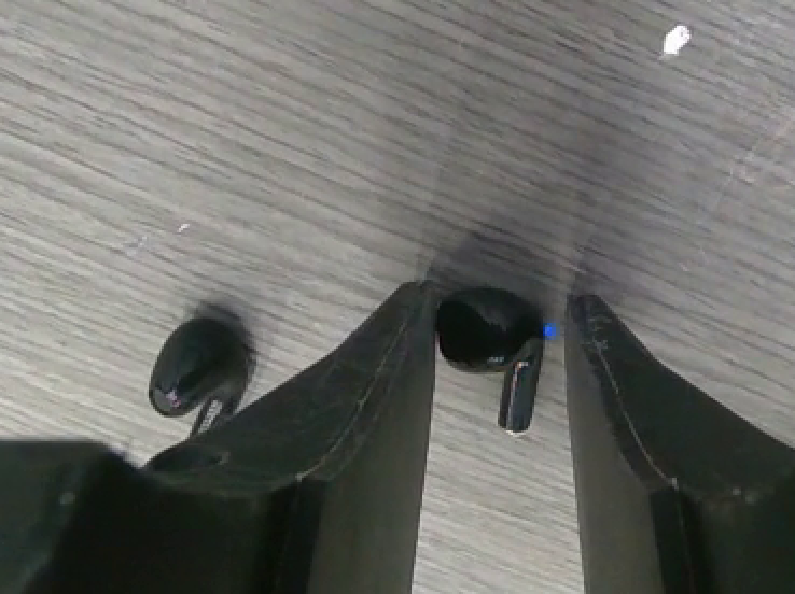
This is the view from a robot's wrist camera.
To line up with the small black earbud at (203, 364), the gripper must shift left.
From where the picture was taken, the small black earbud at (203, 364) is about 14.9 cm away.
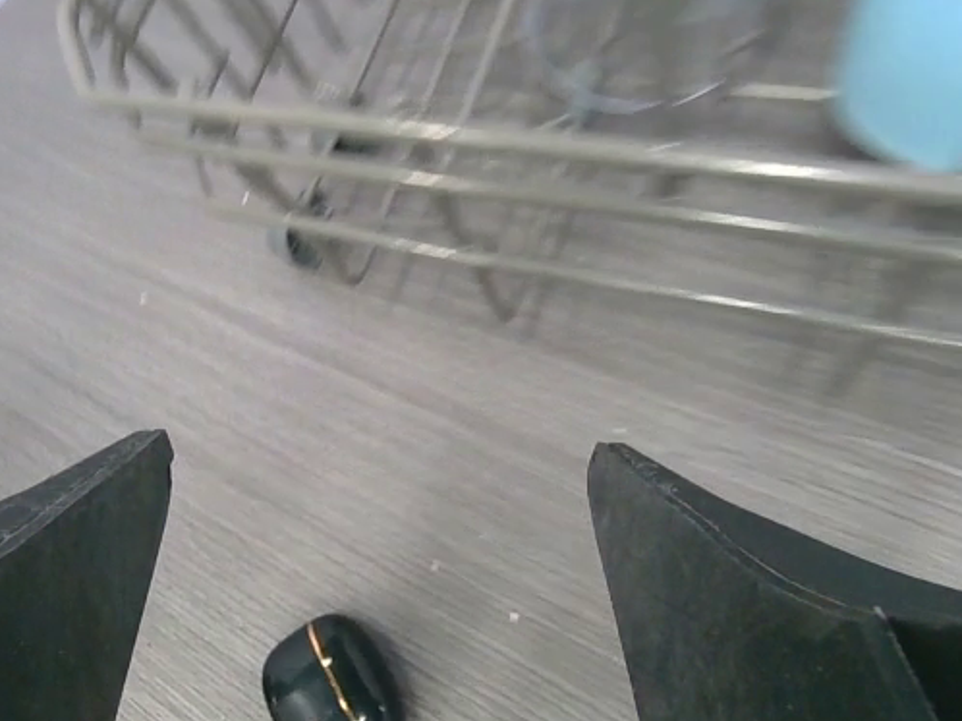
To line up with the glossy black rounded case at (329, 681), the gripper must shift left.
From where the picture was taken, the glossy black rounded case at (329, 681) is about 25.6 cm away.
